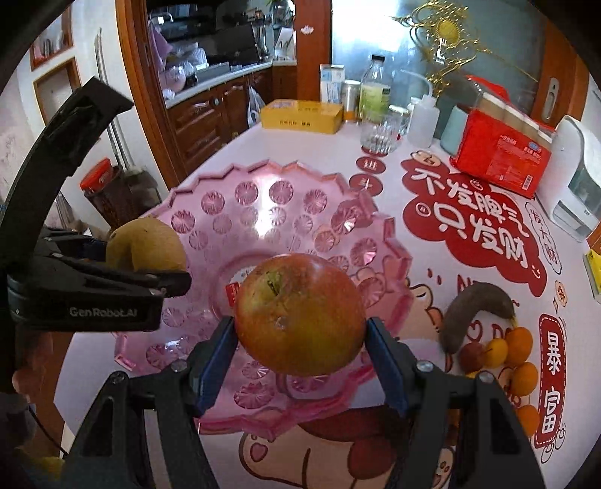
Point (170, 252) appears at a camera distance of 145 mm.
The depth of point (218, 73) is 1086 mm.
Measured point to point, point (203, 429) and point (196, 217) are 225 mm apart.
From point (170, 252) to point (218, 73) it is 1614 mm.
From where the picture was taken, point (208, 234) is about 257 mm away.
